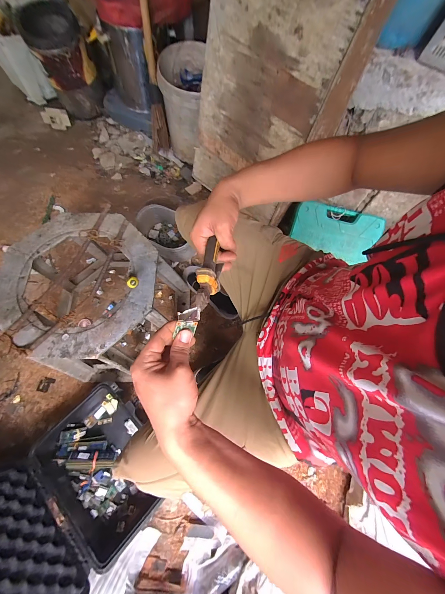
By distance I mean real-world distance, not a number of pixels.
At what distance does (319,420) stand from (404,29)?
925 millimetres

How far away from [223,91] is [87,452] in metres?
1.27

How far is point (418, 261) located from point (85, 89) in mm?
1658

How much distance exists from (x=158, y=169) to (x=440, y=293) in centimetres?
133.7

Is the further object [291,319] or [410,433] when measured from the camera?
[291,319]

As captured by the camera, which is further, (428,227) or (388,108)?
(388,108)

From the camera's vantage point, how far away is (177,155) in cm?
127.3

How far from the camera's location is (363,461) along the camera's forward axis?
20.1 centimetres

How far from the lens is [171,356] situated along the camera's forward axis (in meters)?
0.28

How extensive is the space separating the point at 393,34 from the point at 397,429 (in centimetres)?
90.1

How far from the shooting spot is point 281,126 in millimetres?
710

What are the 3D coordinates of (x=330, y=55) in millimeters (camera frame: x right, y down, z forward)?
(261, -584, 547)

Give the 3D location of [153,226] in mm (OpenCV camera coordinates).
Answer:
(-309, -314, 1019)

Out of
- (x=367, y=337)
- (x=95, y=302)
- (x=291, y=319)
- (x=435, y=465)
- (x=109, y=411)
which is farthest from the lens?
(x=95, y=302)

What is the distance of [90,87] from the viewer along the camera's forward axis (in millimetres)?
1147

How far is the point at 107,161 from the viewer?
47.20 inches

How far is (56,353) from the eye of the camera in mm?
523

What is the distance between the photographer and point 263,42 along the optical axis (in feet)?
2.07

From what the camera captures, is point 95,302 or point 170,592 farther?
point 95,302

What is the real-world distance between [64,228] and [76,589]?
861mm

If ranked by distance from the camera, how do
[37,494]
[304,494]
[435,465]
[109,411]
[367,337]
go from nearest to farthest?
[435,465] → [367,337] → [304,494] → [37,494] → [109,411]

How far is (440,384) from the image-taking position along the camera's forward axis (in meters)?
0.16

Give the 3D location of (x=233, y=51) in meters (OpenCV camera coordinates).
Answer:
(0.034, -0.767, 0.700)
